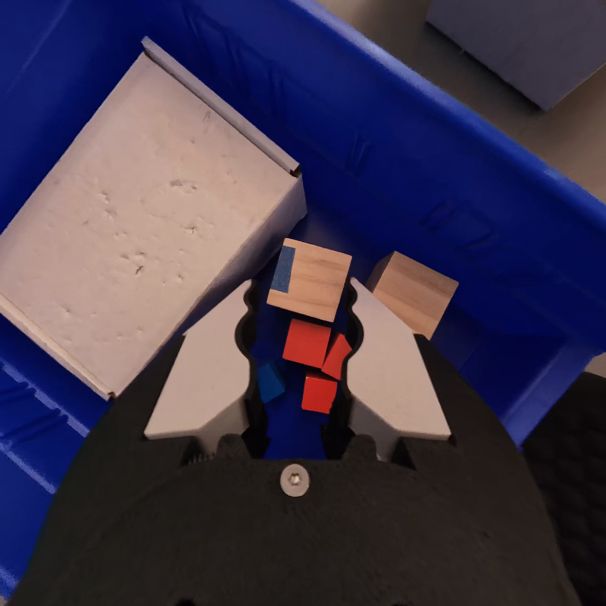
The shut white mailer box @ (137,210) sits 13 centimetres from the camera.
In this image, the small blue cube @ (269,382) is behind the blue bin @ (377,137) by roughly 6 centimetres.
The blue bin @ (377,137) lies at a distance from the shut white mailer box @ (137,210) of about 12 centimetres.
